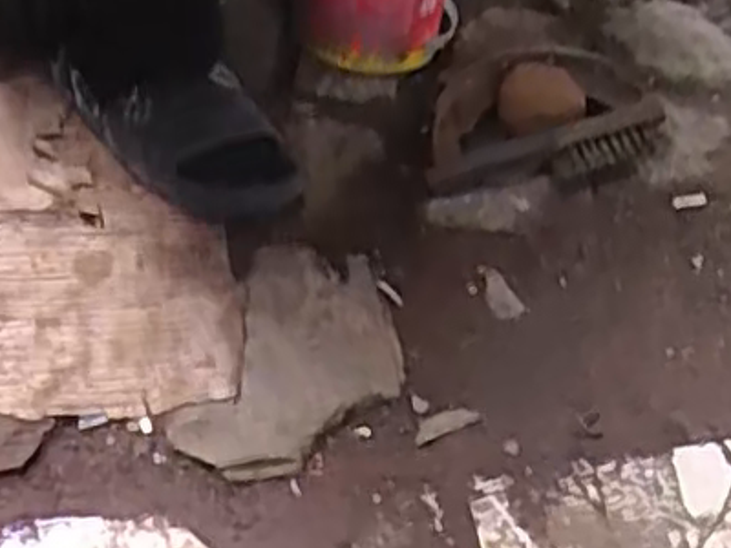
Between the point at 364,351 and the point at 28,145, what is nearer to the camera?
the point at 364,351

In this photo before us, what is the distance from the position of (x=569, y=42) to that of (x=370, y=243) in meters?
0.296

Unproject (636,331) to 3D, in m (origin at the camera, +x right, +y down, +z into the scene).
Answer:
(0.217, 0.046, 0.878)

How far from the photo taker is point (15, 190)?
912 millimetres

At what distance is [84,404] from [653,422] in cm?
42.1

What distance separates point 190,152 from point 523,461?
1.254 ft

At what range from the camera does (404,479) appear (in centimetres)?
79.1

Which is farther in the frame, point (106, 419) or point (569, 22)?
point (569, 22)

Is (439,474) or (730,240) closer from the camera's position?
(439,474)

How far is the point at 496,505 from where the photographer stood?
77.4 centimetres

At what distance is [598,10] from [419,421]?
0.499m

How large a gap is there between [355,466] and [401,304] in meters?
0.160

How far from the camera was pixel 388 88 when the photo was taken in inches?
41.48

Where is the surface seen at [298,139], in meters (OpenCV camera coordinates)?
(-0.057, -0.114, 0.938)

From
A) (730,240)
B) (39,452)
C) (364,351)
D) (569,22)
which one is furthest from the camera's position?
(569,22)

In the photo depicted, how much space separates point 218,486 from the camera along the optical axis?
2.537ft

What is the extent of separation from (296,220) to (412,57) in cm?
24.4

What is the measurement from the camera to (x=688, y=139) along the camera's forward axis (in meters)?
0.991

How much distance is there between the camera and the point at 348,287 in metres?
0.887

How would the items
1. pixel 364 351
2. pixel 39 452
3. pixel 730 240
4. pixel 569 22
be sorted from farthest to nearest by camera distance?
pixel 569 22 → pixel 730 240 → pixel 364 351 → pixel 39 452

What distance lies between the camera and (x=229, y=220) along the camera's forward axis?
0.930 m

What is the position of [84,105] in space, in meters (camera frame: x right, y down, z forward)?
(-0.236, -0.142, 0.928)

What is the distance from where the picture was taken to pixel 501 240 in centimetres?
93.1
